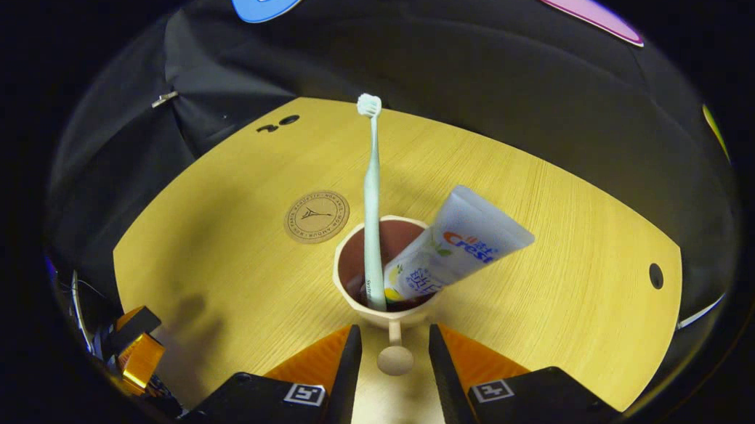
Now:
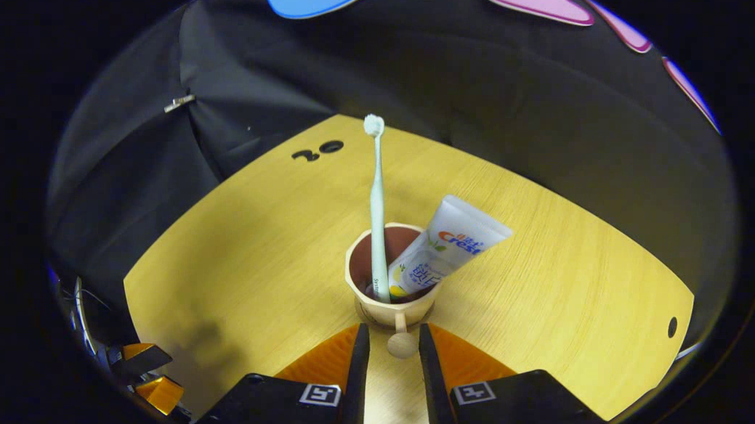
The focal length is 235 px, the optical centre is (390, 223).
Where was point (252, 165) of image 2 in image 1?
[225, 142]
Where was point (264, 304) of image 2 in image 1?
[217, 228]
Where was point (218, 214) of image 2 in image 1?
[195, 178]
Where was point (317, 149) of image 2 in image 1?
[278, 123]
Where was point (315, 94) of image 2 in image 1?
[279, 82]
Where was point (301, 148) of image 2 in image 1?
[264, 124]
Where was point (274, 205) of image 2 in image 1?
[237, 164]
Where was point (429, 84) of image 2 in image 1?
[354, 59]
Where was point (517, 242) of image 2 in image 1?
[424, 166]
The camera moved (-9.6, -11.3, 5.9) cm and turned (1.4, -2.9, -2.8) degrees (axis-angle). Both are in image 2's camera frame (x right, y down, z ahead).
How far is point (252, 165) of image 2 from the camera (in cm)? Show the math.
Same point in image 1: (225, 142)
Lens distortion: too large to triangulate
Depth ≈ 46.8 cm
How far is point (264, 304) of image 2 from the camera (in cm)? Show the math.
Same point in image 1: (217, 228)
Lens distortion: too large to triangulate
Depth ≈ 24.8 cm
